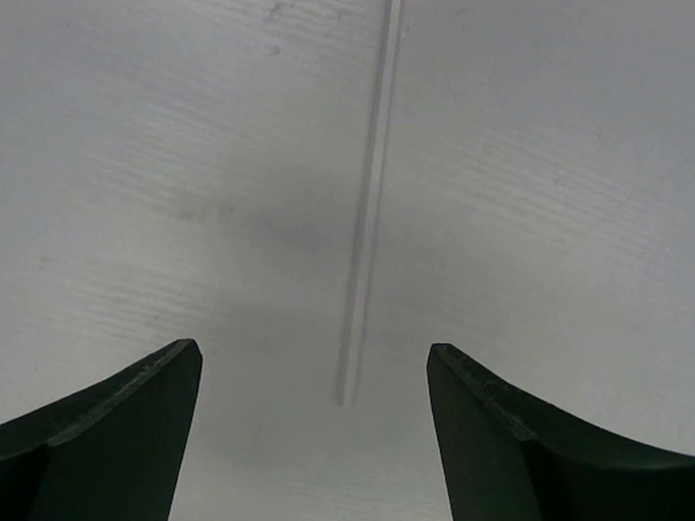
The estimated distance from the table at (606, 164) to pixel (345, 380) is 0.139 meters.
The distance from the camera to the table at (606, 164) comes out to 0.213 meters.
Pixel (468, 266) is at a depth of 0.219 meters.
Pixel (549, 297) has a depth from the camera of 0.227 meters.
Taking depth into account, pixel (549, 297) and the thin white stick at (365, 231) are 0.086 meters apart.
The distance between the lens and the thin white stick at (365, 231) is 0.210 meters.
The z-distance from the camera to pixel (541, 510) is 0.067 meters.
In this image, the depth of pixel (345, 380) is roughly 0.228 meters.
